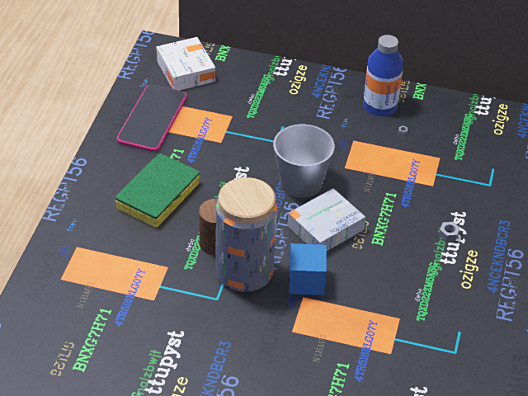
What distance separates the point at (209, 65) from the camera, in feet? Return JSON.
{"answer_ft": 7.0}
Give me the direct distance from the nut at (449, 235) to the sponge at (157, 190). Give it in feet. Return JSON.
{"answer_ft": 1.4}
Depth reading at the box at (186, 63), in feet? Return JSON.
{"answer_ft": 7.0}
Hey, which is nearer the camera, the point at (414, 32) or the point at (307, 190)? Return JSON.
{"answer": "point at (307, 190)"}
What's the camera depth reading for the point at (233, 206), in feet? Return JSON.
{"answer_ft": 5.7}
